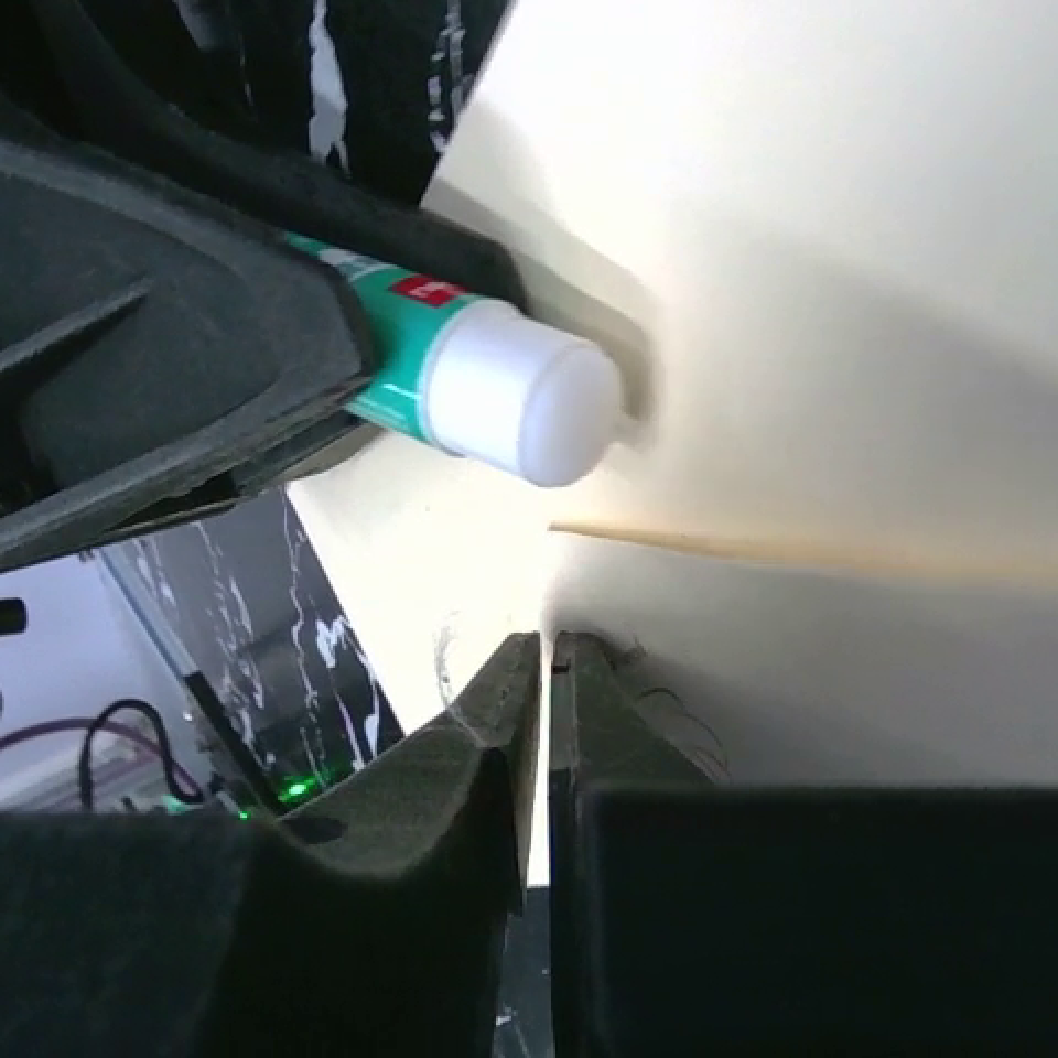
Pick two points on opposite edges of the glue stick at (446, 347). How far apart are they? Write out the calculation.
Physical span ≈ 1.8 cm
Edges: (414, 437), (467, 292)
Apparent span = √((467 − 414)² + (437 − 292)²) = 154 px
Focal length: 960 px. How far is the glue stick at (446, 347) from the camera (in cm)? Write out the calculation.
Distance from the camera = focal length × physical span / apparent span = 960 × 1.8 / 154 = 11.2 cm
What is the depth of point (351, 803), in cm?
8.0
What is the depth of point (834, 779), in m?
0.12
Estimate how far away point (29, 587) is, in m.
0.67
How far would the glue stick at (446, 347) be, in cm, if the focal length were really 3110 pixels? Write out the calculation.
Distance from the camera = focal length × physical span / apparent span = 3110 × 1.8 / 154 = 36.4 cm
